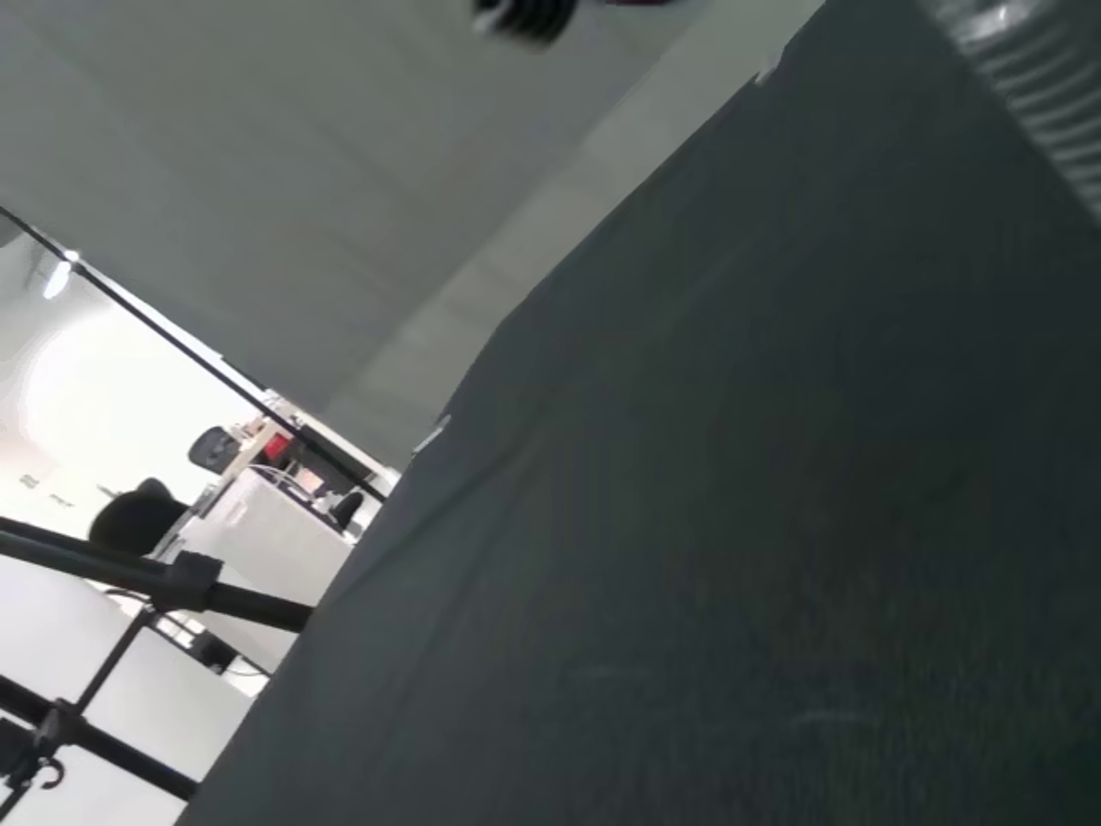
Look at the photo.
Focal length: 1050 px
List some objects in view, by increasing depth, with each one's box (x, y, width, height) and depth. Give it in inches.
black metal stand: [0, 518, 313, 303]; 27.1 in
gray fabric backdrop: [0, 0, 817, 466]; 71.0 in
white desk: [170, 470, 183, 201]; 98.0 in
ceiling light: [43, 262, 29, 37]; 252.3 in

